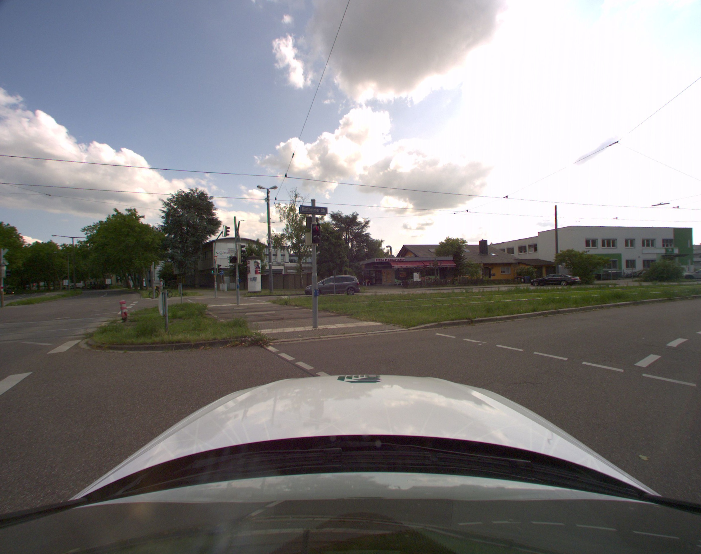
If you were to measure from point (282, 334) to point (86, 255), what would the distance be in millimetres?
80537

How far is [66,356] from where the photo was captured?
17.3 feet

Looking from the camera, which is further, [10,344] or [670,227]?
[670,227]

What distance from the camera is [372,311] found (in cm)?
1032

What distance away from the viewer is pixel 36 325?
33.5ft

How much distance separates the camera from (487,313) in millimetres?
8588

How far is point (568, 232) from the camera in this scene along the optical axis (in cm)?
4557

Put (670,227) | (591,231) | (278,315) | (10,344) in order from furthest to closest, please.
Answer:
(670,227), (591,231), (278,315), (10,344)

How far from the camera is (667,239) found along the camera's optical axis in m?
49.6

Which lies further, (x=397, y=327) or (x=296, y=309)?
(x=296, y=309)

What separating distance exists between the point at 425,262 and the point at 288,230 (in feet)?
65.1

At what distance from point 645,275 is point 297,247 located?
4765 cm

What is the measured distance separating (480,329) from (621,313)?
6.10 metres

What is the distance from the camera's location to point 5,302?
19.6 m

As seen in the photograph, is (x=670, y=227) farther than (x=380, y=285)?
Yes

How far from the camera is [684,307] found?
993 centimetres

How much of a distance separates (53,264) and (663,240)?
14833cm

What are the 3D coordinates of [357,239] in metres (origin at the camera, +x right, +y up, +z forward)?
(0.44, 8.49, 63.20)

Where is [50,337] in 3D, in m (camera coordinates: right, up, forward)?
(-8.83, -1.78, 7.60)

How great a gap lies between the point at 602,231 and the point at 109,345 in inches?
2524

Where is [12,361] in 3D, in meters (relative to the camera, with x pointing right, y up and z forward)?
(-6.59, -1.63, 5.05)

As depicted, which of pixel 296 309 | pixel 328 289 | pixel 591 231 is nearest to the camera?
pixel 296 309

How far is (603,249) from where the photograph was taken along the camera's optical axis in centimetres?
4614
